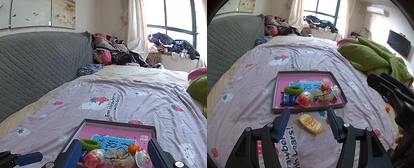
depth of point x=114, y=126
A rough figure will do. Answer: Around 0.5 metres
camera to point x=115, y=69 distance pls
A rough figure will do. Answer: Around 1.6 metres
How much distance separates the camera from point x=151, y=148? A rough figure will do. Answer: Around 0.1 metres
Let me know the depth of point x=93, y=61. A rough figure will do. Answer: Around 1.9 metres
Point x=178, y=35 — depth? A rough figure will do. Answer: Around 2.7 metres
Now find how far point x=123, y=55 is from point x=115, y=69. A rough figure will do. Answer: Around 0.5 metres
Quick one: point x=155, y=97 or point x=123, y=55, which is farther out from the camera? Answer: Point x=123, y=55
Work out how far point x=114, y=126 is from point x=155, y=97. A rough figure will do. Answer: Around 0.4 metres
